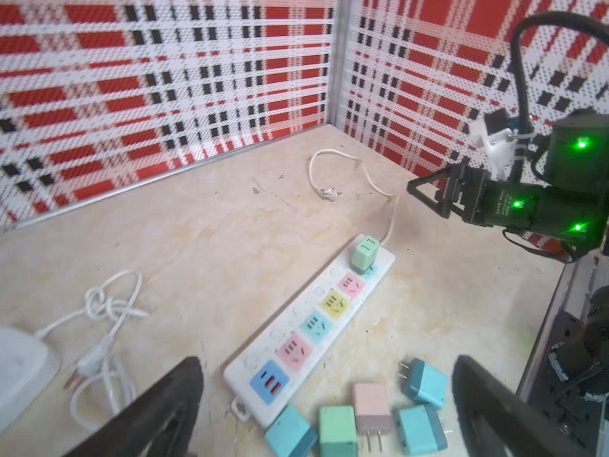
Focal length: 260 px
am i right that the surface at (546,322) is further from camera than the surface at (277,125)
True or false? false
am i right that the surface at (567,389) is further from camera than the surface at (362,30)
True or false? false
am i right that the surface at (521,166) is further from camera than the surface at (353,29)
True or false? false
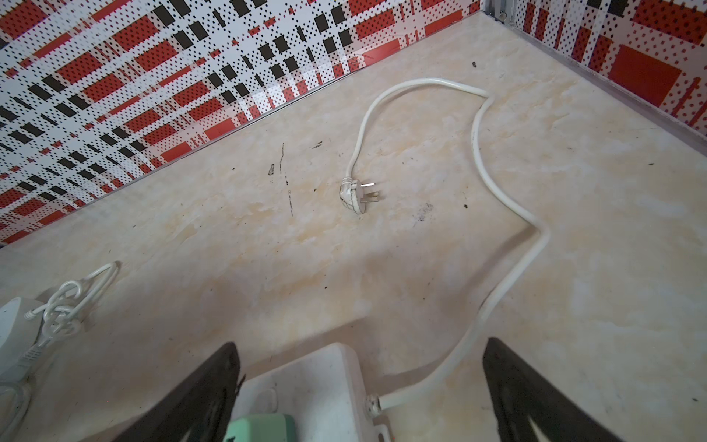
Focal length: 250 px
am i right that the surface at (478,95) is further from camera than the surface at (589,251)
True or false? true
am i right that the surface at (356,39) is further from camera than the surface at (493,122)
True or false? true
